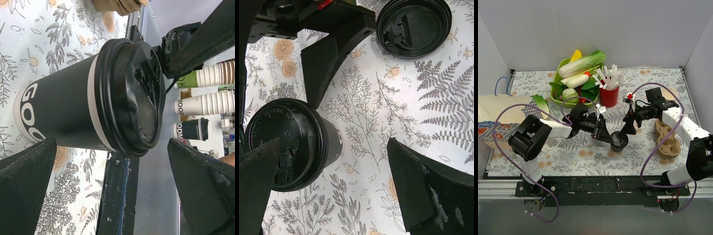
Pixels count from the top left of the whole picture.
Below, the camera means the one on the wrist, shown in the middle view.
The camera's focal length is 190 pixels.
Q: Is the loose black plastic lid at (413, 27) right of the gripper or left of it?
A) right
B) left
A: A
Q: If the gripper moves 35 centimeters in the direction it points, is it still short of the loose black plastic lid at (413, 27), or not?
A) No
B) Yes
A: A
